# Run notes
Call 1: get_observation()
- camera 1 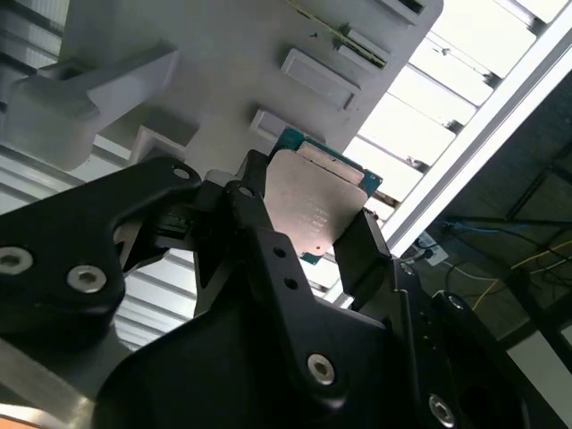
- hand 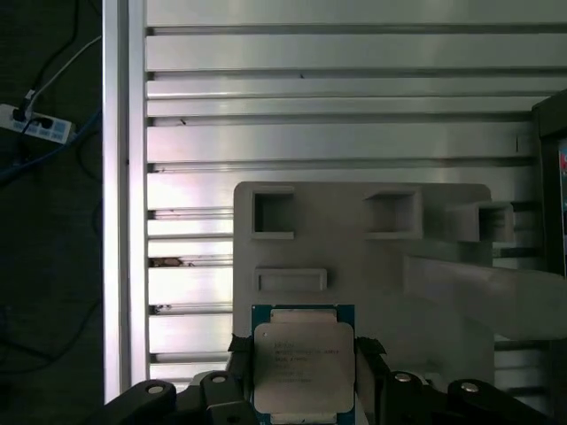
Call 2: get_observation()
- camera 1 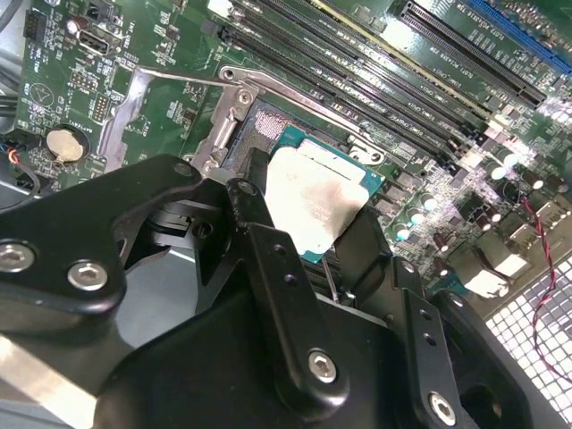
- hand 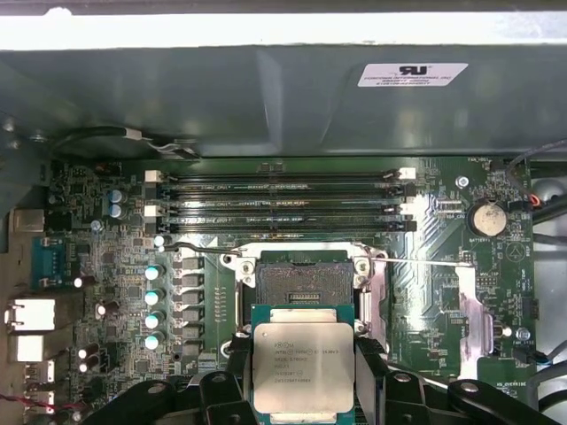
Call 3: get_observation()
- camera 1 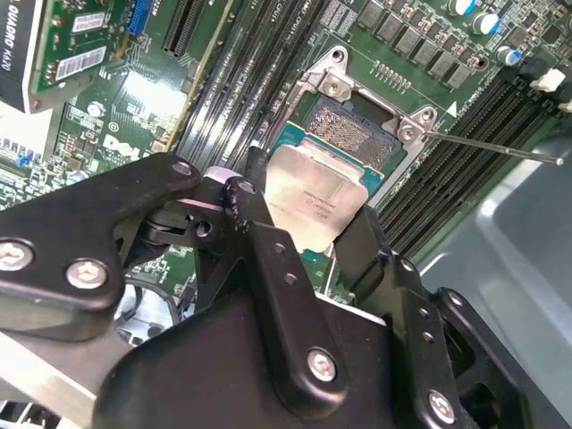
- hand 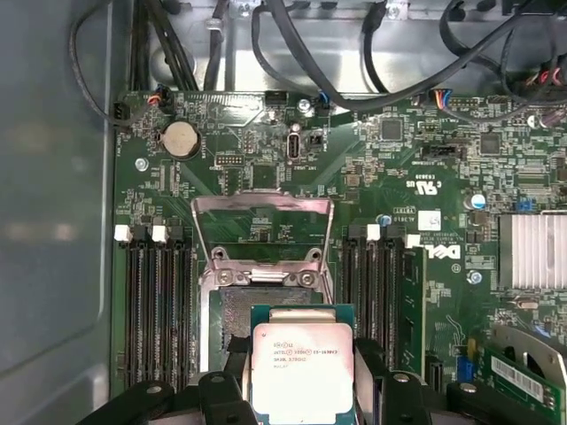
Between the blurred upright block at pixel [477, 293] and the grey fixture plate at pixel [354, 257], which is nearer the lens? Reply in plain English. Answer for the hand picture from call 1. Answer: Looking at the grey fixture plate at pixel [354, 257] and the blurred upright block at pixel [477, 293], the camera sits closer to the blurred upright block.
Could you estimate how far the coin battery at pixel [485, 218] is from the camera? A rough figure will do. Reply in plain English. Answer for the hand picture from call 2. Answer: In camera coordinates, the coin battery at pixel [485, 218] has a depth of 213 millimetres.
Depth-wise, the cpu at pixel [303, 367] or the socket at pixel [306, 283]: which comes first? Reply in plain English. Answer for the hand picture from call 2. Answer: Depth-wise, of the cpu at pixel [303, 367] and the socket at pixel [306, 283], the nearer is the cpu.
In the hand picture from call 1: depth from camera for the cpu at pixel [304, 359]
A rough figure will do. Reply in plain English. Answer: The z-distance from the camera to the cpu at pixel [304, 359] is 147 millimetres.
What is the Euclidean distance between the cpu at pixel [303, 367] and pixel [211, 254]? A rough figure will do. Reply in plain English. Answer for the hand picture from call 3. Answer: The distance from the cpu at pixel [303, 367] to pixel [211, 254] is 86 millimetres.
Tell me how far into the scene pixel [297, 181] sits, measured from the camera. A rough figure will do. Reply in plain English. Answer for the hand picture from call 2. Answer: The depth of pixel [297, 181] is 218 millimetres.
